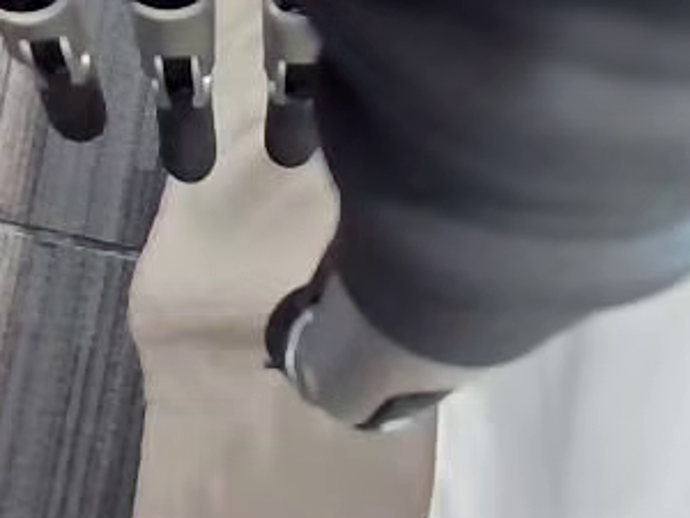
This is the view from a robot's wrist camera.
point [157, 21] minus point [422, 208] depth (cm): 7.2
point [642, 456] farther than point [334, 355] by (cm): 5.3
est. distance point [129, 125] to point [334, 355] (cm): 55.7
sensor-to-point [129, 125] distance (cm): 59.6
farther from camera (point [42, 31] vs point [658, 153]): point [42, 31]
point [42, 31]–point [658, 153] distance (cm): 11.7
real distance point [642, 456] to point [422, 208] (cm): 10.3
